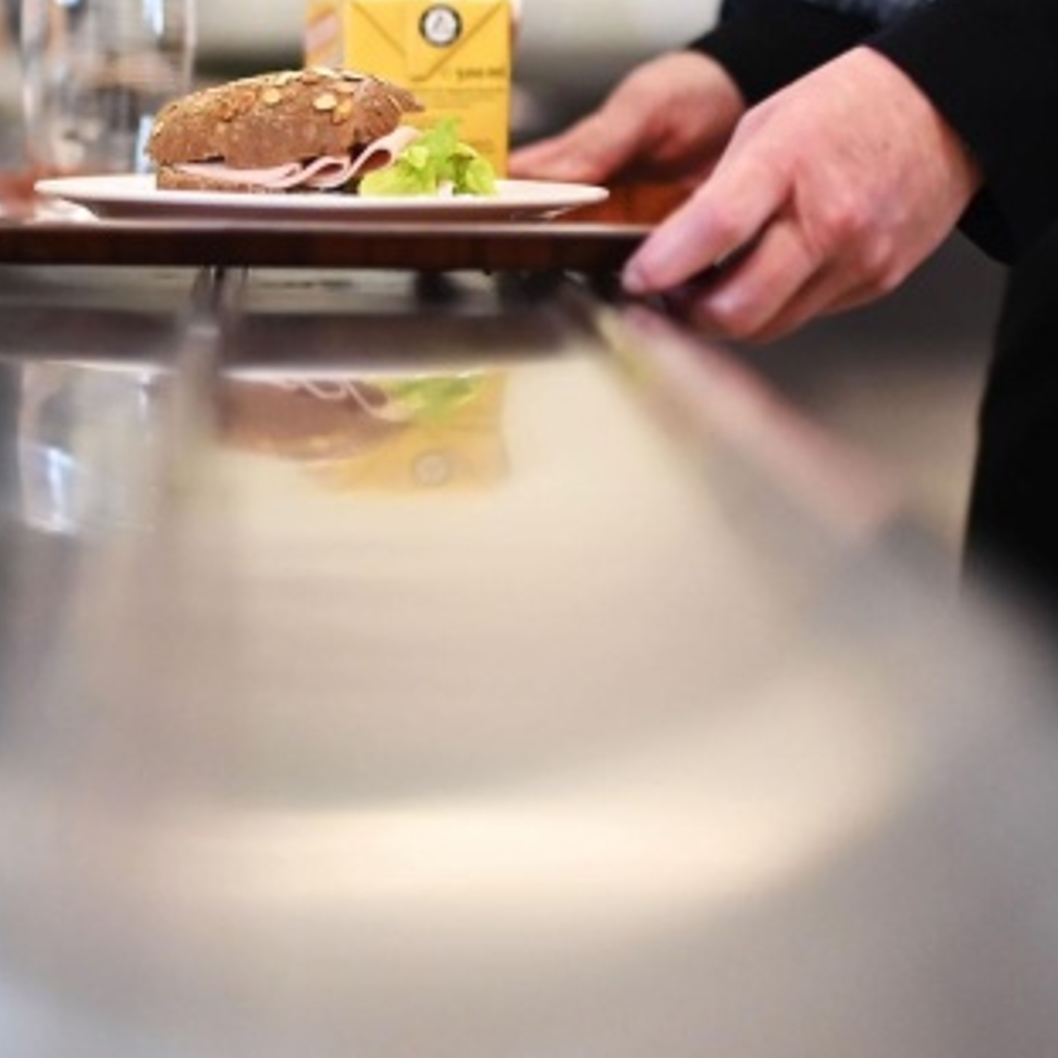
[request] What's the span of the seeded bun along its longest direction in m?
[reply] 0.10 metres
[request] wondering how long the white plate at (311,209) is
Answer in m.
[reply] 0.21 metres
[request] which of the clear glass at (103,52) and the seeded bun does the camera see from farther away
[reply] the clear glass
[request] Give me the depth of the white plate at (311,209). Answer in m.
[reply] 1.50 metres
